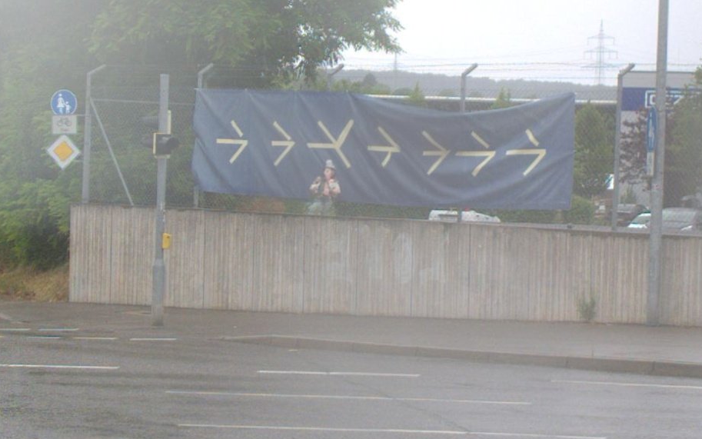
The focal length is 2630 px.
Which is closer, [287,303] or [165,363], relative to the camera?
[165,363]

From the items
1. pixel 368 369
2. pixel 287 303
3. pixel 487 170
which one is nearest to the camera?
pixel 368 369

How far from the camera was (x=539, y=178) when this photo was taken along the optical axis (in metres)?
34.3

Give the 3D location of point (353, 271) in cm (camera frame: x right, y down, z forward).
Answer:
(3, 70, 3639)

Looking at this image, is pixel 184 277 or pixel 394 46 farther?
pixel 394 46

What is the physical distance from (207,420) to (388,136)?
17334mm

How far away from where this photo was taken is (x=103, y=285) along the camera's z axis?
40.0 meters

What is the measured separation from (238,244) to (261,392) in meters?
15.6

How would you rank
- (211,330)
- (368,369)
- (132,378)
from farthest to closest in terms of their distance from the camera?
1. (211,330)
2. (368,369)
3. (132,378)

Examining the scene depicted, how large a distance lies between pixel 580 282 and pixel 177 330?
523cm

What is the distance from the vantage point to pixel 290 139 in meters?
37.4

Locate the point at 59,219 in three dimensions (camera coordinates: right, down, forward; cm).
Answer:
(-505, 0, 4543)

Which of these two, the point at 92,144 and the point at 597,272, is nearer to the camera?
the point at 597,272

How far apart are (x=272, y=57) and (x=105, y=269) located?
5.12 meters

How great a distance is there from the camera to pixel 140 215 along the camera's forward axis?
1552 inches

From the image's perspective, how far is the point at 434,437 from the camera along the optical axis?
18060 mm

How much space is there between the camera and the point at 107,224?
39879 millimetres

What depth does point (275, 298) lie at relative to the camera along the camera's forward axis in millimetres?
37410

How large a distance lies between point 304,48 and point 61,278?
19.0 feet

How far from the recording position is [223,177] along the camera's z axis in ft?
125

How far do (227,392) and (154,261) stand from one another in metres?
16.8

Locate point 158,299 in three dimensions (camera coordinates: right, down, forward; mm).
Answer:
(-2866, 1179, 39097)

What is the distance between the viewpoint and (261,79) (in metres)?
43.3
